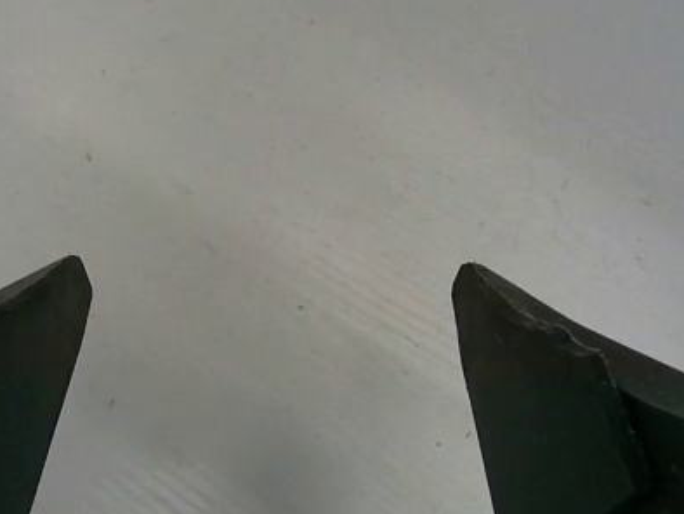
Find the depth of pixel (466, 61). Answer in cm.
Depth: 26.0 centimeters.

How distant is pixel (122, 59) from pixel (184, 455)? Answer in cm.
It's about 14.8 centimeters.

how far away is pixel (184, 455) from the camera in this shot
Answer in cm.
Close to 22.9 centimeters.

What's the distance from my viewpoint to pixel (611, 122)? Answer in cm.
Its depth is about 25.9 centimeters.

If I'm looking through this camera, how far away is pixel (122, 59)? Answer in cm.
The depth is 25.3 centimeters.

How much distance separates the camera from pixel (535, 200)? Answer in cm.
Looks like 25.2 centimeters.

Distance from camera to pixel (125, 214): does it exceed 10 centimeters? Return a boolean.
True

